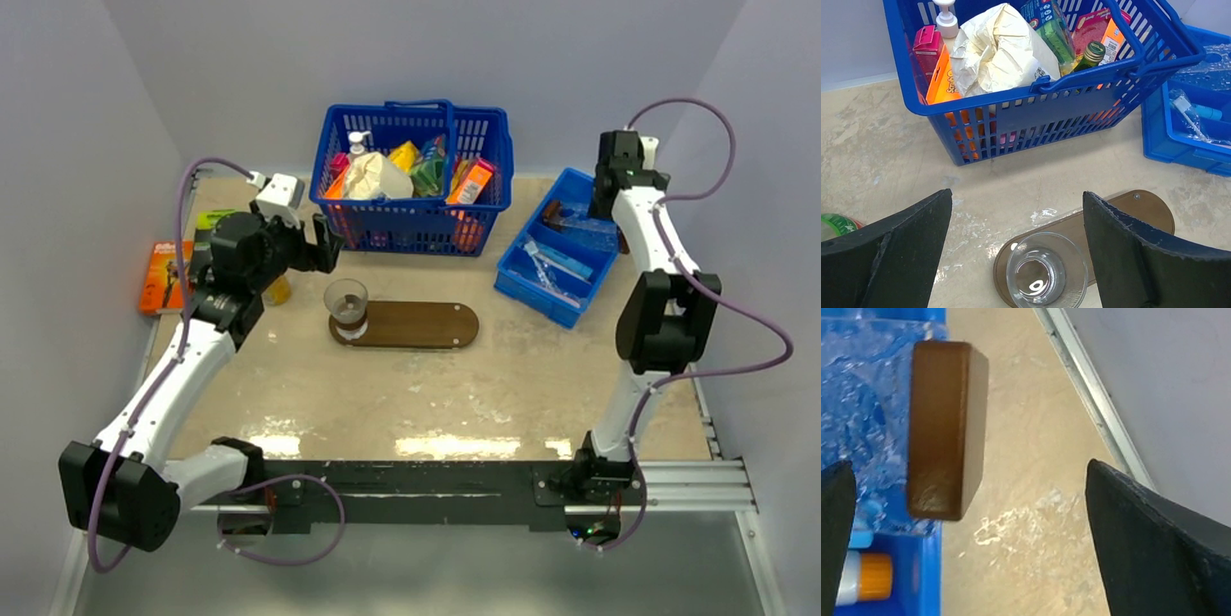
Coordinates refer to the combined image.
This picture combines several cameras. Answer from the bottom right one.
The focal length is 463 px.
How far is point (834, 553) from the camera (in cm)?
12.5
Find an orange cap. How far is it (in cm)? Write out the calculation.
Position in the image: (866, 576)
Endpoints: (875, 554), (875, 600)
Span in the image = 600 - 554 = 46 px
Physical span ≈ 2.6 cm
Distance = focal length · physical span / span in the image = 463 · 2.6 / 46 = 26.2 cm
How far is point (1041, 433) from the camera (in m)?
0.335
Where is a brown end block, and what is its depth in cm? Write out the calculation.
Position in the image: (945, 429)
Endpoints: (943, 520), (951, 341)
Span in the image = √((951 - 943)² + (520 - 341)²) = 179 px
Physical span ≈ 5.9 cm
Distance = focal length · physical span / span in the image = 463 · 5.9 / 179 = 15.3 cm
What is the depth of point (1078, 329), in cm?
37.0
